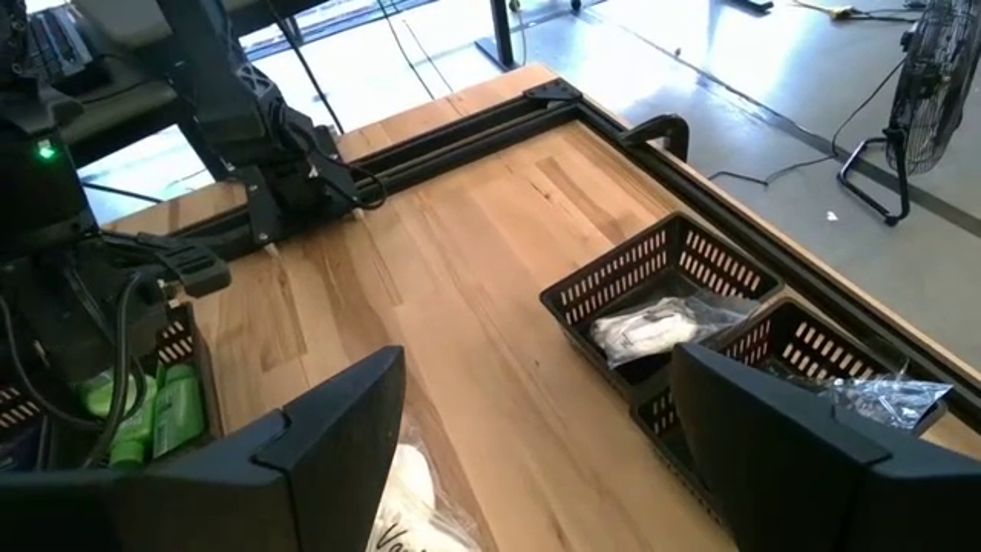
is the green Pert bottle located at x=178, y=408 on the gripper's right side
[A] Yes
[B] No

B

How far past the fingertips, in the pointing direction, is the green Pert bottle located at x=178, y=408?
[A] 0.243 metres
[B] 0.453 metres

A

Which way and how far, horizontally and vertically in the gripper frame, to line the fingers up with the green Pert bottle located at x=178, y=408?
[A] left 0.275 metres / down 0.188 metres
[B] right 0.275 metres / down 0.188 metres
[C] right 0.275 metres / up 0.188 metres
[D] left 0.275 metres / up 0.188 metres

A

